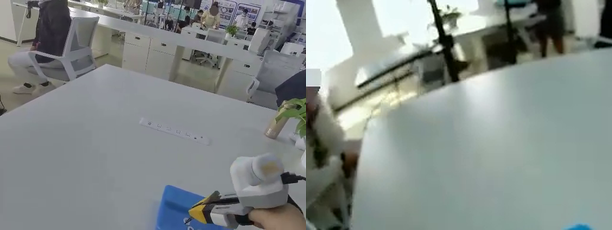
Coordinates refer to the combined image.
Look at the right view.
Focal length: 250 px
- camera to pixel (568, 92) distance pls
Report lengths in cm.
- roughly 50.1 centimetres
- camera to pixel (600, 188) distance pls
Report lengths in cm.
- roughly 25.5 centimetres
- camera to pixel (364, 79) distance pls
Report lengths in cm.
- roughly 73.3 centimetres
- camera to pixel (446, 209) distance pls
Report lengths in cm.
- roughly 30.5 centimetres
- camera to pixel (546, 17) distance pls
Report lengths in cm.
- roughly 210.2 centimetres
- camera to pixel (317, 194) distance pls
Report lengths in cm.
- roughly 81.7 centimetres
